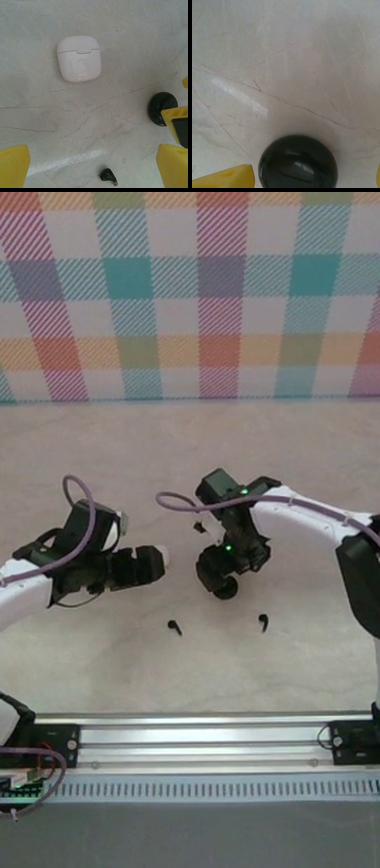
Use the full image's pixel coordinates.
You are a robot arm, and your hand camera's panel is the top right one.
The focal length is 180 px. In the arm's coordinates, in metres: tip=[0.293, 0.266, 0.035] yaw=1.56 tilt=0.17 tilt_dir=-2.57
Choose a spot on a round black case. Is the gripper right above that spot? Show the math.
Round black case: pixel (298, 171)
Where the gripper would land: (315, 166)
Gap right in the image: about -0.011 m
Gap up in the image: about -0.004 m
Image right, in the arm's axes = (cos(yaw), sin(yaw)) = (cos(1.56), sin(1.56)) = (0.011, 1.000)
Image up, in the arm's axes = (-sin(yaw), cos(yaw)) = (-1.000, 0.011)
Move = gap right * image right + gap up * image up = -0.011 * (0.011, 1.000) + (-0.004) * (-1.000, 0.011) = (0.004, -0.011) m
Goal = tip + move = (0.293, 0.266) + (0.004, -0.011) = (0.297, 0.255) m
Length of the move = sqrt(0.004^2 + (-0.011)^2) = 0.012 m
Lined up (within 0.02 m)? 0.012 < 0.02, so yes
